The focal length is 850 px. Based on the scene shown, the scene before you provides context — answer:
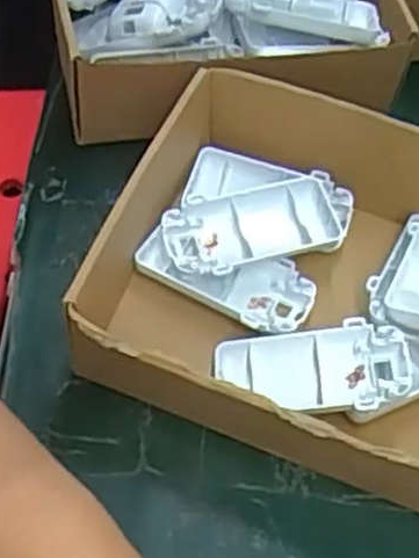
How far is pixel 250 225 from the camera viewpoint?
1.546 feet

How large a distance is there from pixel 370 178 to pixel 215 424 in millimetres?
175

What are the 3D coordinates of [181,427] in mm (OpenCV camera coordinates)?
(-14, 74, 429)

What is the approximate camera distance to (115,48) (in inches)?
19.76

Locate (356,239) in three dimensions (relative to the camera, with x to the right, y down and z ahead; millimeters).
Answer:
(87, -23, 499)

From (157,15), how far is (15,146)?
0.405 metres

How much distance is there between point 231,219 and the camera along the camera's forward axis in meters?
0.470

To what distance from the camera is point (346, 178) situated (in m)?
0.496

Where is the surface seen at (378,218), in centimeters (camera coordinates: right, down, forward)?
(10.1, -3.6, 50.5)

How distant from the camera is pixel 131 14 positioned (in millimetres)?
498

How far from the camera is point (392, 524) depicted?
411 mm

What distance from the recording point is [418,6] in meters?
0.534

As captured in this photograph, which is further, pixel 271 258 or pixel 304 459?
pixel 271 258

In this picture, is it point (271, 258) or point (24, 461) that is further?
point (271, 258)

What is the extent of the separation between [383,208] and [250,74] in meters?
0.112

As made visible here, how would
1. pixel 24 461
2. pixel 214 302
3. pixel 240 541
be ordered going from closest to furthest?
pixel 24 461, pixel 240 541, pixel 214 302

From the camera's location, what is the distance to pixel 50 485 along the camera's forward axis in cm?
30.2

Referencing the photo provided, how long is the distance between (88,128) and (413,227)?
201 millimetres

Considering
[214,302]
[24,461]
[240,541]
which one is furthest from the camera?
[214,302]

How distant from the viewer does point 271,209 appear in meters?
0.475

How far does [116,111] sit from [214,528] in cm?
24.3

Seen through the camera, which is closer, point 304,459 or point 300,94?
point 304,459

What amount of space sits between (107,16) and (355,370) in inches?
10.88
